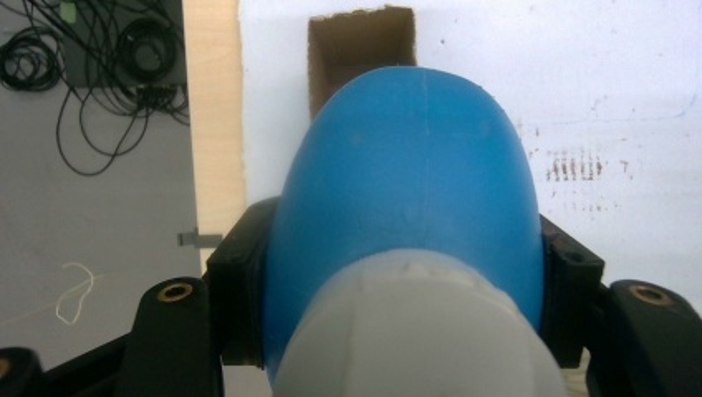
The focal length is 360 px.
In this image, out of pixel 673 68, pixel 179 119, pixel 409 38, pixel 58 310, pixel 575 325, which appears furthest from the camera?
pixel 58 310

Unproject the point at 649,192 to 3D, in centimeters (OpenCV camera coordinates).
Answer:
(39.9, -0.8, 47.6)

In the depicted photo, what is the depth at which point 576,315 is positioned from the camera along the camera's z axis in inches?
2.82

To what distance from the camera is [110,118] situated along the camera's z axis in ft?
3.91

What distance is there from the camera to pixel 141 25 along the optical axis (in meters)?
1.12

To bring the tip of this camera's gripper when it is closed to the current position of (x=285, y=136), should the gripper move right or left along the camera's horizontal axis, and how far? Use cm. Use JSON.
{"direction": "left", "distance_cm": 10.3}

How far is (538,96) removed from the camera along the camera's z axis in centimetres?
47.5

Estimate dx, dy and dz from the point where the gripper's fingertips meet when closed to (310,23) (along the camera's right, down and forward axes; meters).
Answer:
(-0.048, -0.170, 0.219)

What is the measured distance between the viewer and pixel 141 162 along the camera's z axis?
1.20 meters

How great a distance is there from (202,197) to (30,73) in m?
1.13

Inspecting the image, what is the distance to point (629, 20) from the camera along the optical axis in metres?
0.46

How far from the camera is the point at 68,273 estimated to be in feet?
4.14

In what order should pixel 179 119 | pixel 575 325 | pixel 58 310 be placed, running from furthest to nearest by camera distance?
pixel 58 310, pixel 179 119, pixel 575 325

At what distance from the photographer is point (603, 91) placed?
46.8cm

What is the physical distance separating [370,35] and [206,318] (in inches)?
14.39

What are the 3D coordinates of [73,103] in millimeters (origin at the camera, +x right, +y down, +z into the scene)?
(-934, -321, 1196)

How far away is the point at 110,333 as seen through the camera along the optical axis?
4.200 feet

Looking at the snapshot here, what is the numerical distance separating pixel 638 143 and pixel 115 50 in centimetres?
137.3

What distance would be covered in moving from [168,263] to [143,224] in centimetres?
16.1

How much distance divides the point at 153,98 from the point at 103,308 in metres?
0.77

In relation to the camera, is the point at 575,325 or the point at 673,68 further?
the point at 673,68

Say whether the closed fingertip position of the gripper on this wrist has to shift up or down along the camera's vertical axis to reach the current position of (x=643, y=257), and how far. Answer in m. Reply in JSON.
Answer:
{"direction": "down", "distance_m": 0.072}

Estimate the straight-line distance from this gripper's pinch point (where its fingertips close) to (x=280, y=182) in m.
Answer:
0.42

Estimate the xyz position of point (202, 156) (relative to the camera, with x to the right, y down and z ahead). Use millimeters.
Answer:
(-220, -63, 531)

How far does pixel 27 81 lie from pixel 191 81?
109.2cm

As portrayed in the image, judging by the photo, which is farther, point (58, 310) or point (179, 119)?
point (58, 310)

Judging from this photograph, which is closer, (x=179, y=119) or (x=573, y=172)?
(x=573, y=172)
